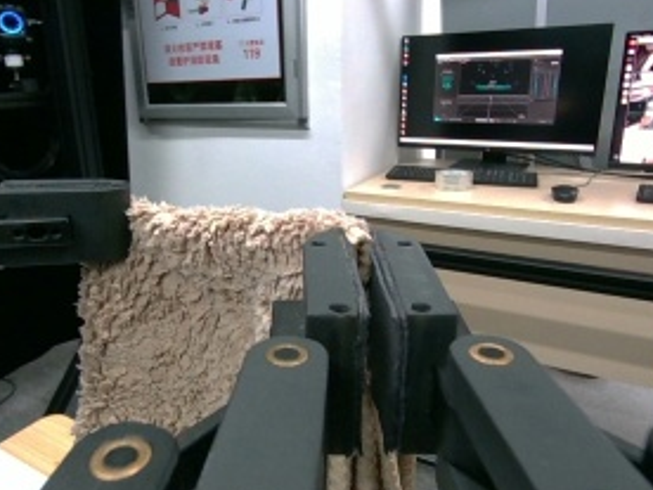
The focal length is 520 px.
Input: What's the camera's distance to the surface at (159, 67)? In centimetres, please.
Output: About 158.2 centimetres.
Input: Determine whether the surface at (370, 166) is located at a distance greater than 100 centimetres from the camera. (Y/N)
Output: Y.
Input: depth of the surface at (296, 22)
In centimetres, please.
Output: About 133.2 centimetres.
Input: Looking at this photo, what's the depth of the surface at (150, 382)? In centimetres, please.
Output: About 18.0 centimetres.
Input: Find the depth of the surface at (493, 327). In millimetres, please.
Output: About 1386 millimetres.
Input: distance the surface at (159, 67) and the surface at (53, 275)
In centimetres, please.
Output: About 80.3 centimetres.
